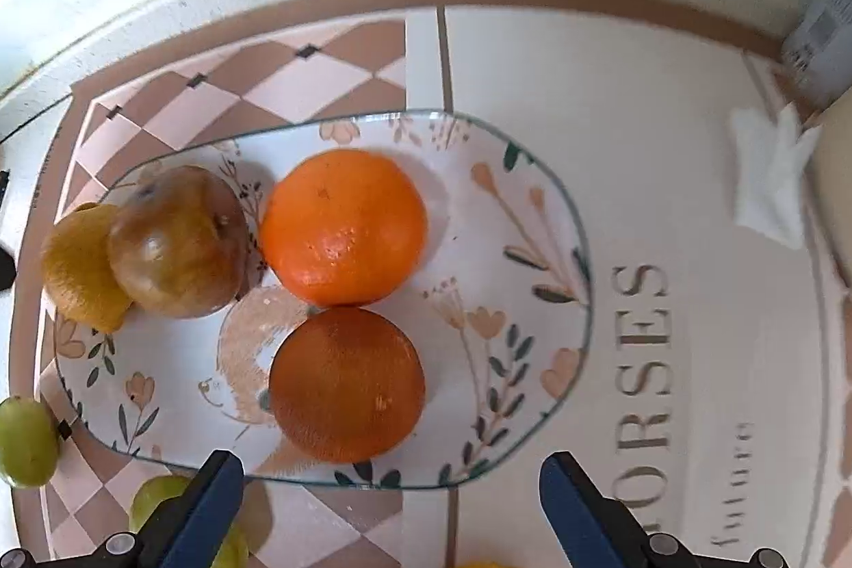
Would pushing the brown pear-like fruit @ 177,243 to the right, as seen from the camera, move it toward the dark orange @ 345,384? Yes.
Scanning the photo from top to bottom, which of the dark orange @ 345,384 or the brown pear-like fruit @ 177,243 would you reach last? The dark orange.
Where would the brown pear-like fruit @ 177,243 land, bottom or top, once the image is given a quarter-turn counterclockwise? Bottom.
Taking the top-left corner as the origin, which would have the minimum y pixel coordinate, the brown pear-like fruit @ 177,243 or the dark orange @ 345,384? The brown pear-like fruit.
